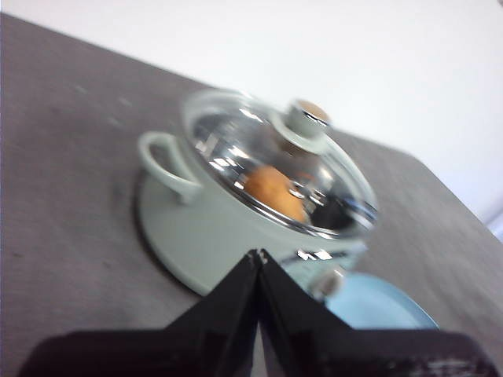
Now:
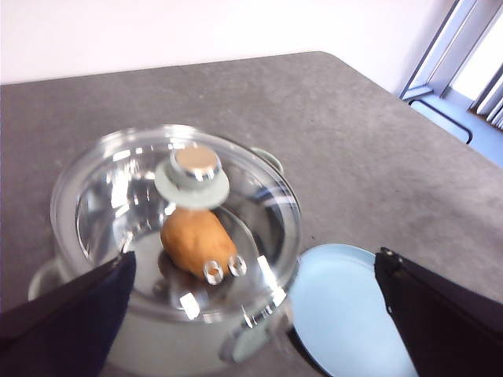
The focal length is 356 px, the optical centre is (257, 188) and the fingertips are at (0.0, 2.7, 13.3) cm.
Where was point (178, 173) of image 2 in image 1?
[297, 111]
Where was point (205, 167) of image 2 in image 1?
[317, 116]
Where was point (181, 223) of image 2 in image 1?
[266, 174]
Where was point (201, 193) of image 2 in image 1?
[304, 139]
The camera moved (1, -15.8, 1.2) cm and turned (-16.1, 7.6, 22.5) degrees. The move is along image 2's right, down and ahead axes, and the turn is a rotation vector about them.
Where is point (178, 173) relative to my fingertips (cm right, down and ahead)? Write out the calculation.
In image 1: (297, 111)
Lens distortion: small
Corrected for the turn = (297, 111) rotated by (16.1, -7.6, -22.5) degrees = (195, -2)
Disparity in y = -2 - 173 = -175 px
Pixels from centre = -2 - 188 = -190 px
Depth = (focal length * move down - pixels from centre * move ahead) / disparity = (356 * (-15.8) - (-190) * 1.2) / (-175) = (-5624.8 - (-228)) / (-175) = -5396.8 / (-175) = 30.8 cm
Right of the camera = (x - centre x) * depth / focal length = (178 - 257) * 30.8 / 356 = -6.8 cm
Down from the camera = (y - centre y) * depth / focal length = (173 - 188) * 30.8 / 356 = -1.3 cm
Offset = (right, down, depth) - fingertips = (-6.8, -1.3, 30.8) - (0.0, 2.7, 13.3) = (-6.8, -4.0, 17.5) cm
Between the fingers? no
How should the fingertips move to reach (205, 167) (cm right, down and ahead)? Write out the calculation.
In image 1: (317, 116)
Lens distortion: small
Corrected for the turn = (317, 116) rotated by (16.1, -7.6, -22.5) degrees = (218, -5)
Disparity in y = -5 - 167 = -172 px
Pixels from centre = -5 - 188 = -193 px
Depth = (focal length * move down - pixels from centre * move ahead) / disparity = (356 * (-15.8) - (-193) * 1.2) / (-172) = (-5624.8 - (-231.6)) / (-172) = -5393.2 / (-172) = 31.4 cm
Right of the camera = (x - centre x) * depth / focal length = (205 - 257) * 31.4 / 356 = -4.6 cm
Down from the camera = (y - centre y) * depth / focal length = (167 - 188) * 31.4 / 356 = -1.9 cm
Offset = (right, down, depth) - fingertips = (-4.6, -1.9, 31.4) - (0.0, 2.7, 13.3) = (-4.6, -4.6, 18.1) cm
Between the fingers? no
